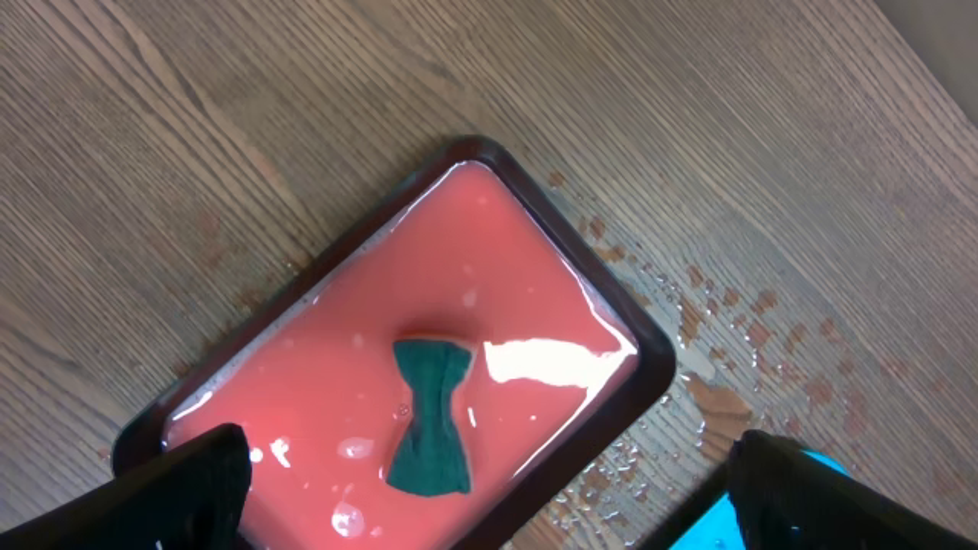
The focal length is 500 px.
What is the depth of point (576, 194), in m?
0.32
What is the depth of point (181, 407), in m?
0.29
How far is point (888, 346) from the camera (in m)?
0.34
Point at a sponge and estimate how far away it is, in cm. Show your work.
Location: (430, 466)
Opposite edges: (428, 495), (430, 340)
Apparent size = sqrt((430 - 428)^2 + (495 - 340)^2) = 155 px
Real size: about 9.0 cm
Depth = focal length * real size / apparent size = 500 * 9.0 / 155 = 29.0 cm
